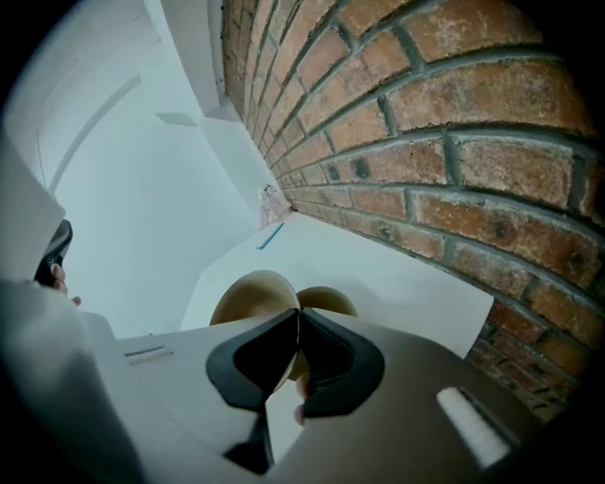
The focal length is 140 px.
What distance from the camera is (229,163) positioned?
61.8cm

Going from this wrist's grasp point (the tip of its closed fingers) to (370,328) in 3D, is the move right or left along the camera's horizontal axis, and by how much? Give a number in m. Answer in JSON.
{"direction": "right", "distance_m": 0.046}

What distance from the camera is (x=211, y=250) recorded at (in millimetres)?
827

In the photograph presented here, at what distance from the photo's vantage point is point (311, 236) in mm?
424

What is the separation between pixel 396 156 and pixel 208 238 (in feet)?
3.169

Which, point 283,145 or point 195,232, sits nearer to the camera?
point 283,145

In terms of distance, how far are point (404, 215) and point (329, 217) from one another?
248 millimetres

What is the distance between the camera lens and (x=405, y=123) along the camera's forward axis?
0.339ft

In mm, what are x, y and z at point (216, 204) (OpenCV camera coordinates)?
(-511, -207, 762)

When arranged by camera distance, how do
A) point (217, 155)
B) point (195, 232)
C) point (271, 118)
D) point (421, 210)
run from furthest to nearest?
point (195, 232) → point (217, 155) → point (271, 118) → point (421, 210)

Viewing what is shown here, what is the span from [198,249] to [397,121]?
3.423ft

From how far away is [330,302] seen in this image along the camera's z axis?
0.555ft

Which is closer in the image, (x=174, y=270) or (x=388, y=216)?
(x=388, y=216)

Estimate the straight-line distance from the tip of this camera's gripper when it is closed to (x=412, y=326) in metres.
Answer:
0.152

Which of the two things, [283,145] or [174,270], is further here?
[174,270]

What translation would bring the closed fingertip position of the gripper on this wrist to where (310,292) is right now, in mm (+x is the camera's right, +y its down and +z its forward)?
(19, 21, 83)

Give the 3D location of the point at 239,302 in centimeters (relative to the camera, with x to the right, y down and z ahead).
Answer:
(-7.1, 7.3, 14.8)

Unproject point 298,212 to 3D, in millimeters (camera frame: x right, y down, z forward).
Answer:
(-17, -131, 677)

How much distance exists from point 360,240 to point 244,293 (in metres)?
0.254

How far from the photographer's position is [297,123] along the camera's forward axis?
25.8cm

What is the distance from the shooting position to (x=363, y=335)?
0.209 feet

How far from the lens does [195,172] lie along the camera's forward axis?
66.6 cm

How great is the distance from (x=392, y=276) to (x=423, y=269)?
1.95 inches

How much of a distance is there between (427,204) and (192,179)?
39.32 inches

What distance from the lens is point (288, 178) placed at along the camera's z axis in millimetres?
518

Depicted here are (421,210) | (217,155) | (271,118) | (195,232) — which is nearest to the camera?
(421,210)

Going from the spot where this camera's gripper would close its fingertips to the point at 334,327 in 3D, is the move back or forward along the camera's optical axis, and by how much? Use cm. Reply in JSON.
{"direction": "back", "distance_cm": 3.3}
